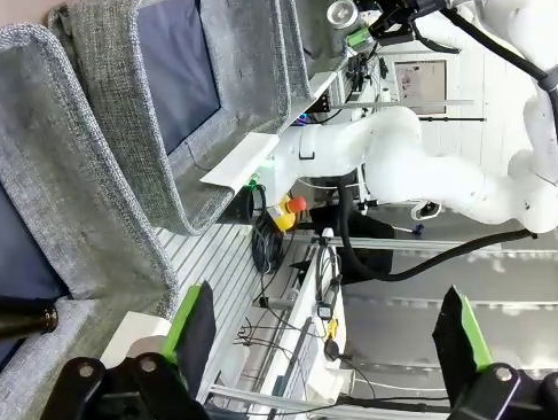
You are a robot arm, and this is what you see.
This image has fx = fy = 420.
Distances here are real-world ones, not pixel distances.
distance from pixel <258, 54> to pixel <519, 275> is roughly 3457 millimeters
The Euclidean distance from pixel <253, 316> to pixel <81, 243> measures 775 millimeters.
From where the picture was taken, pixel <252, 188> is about 835 millimeters away.
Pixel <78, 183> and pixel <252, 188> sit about 578 millimeters from each other.
